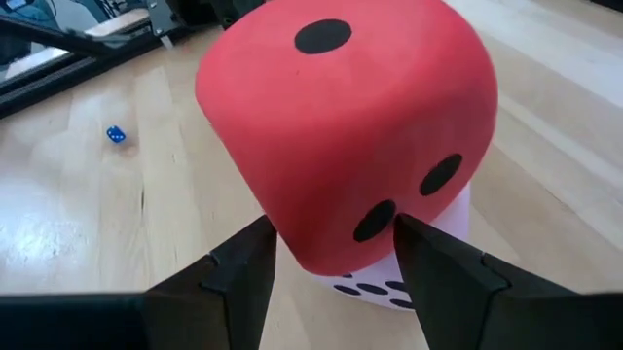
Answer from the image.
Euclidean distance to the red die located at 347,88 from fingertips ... 1.9 in
